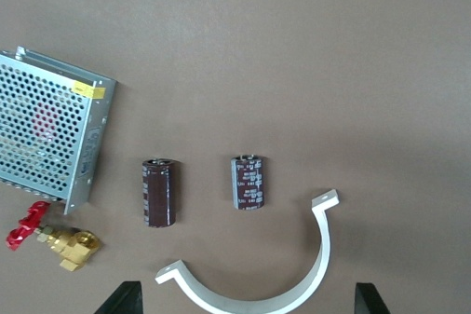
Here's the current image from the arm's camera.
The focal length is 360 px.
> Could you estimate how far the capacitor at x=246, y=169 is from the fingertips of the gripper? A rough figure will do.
17 cm
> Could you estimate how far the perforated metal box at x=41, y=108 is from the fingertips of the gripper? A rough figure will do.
27 cm
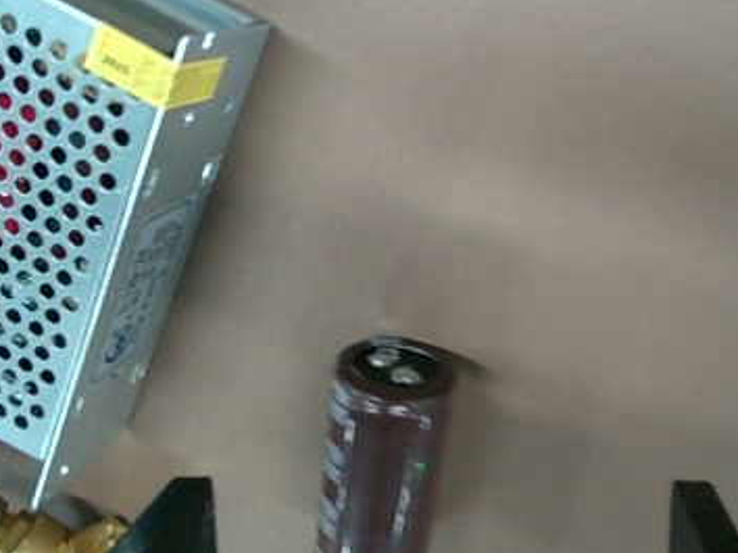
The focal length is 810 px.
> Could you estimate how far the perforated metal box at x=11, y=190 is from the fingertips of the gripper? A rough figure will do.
12 cm
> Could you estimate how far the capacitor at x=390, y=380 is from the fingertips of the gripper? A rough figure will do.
4 cm
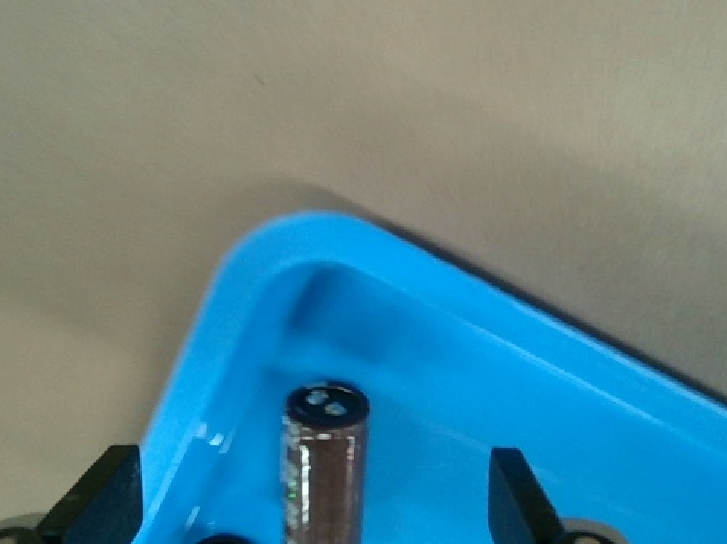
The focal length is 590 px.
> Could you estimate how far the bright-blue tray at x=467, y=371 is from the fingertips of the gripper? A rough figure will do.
7 cm
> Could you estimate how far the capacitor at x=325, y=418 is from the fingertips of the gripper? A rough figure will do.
3 cm
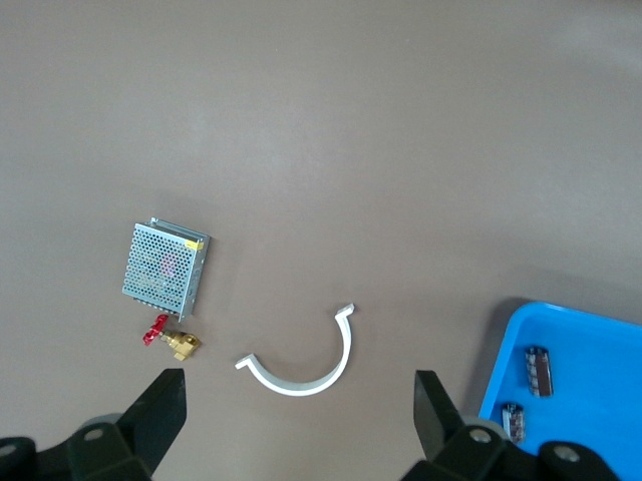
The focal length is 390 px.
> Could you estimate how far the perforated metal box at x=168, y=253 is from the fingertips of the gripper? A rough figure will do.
45 cm
